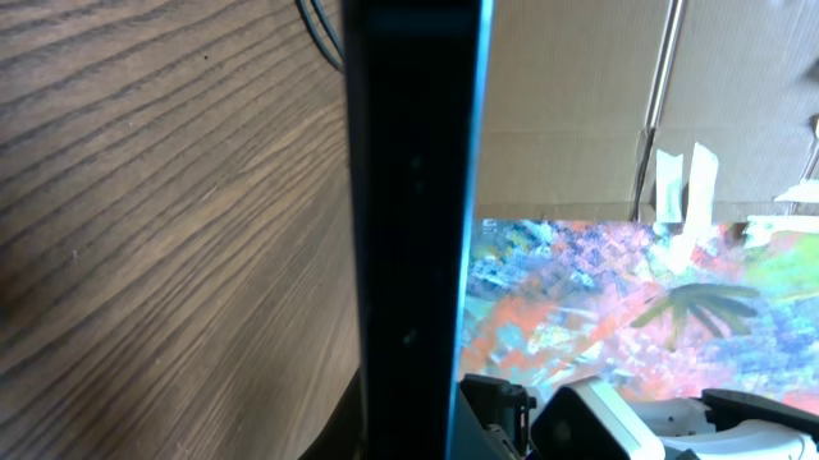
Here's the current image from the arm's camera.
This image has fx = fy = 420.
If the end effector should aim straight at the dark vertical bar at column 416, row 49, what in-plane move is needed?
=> 0.1 inches right, 2.8 inches up.
